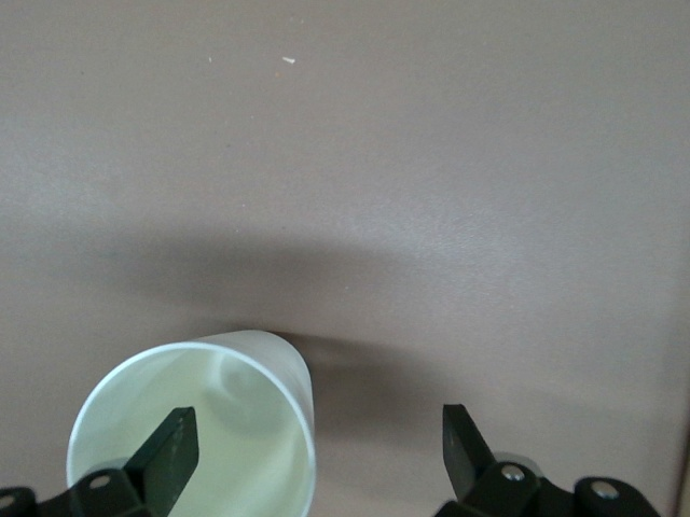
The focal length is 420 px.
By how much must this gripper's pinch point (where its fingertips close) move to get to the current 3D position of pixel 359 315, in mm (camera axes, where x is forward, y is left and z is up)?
(39, -17, 33)

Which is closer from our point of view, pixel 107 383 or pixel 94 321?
pixel 107 383

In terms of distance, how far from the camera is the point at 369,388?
203 millimetres

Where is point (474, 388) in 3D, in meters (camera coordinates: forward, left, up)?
(0.202, -0.062, -0.062)

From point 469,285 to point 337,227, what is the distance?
7.0cm

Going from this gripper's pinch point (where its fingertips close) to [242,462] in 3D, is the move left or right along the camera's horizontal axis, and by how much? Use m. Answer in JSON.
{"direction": "left", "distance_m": 0.037}

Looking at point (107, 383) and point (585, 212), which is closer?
point (107, 383)

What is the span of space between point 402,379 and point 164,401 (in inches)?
4.24

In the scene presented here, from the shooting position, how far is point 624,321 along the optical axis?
19.9cm

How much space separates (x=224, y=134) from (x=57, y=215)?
94 mm

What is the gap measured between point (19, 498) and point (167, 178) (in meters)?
0.146

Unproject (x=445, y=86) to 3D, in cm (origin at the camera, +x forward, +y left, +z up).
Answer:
(20.1, -4.8, 8.4)

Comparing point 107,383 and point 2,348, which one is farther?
point 2,348

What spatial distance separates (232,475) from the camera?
177mm

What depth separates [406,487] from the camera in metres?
0.202

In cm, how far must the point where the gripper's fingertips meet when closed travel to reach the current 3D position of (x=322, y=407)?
4.2

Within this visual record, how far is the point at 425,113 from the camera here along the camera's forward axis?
202 millimetres

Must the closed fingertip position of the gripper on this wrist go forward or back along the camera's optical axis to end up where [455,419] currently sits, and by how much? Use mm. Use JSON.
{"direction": "back", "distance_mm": 30}

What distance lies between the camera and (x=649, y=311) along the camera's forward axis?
0.652 feet

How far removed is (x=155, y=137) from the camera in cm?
20.6

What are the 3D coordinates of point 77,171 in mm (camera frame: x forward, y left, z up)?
(207, 136, 44)

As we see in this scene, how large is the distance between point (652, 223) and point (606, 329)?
0.055 m

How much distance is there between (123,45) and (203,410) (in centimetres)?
18.5

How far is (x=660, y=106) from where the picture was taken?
0.198m

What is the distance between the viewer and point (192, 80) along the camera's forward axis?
0.205 meters
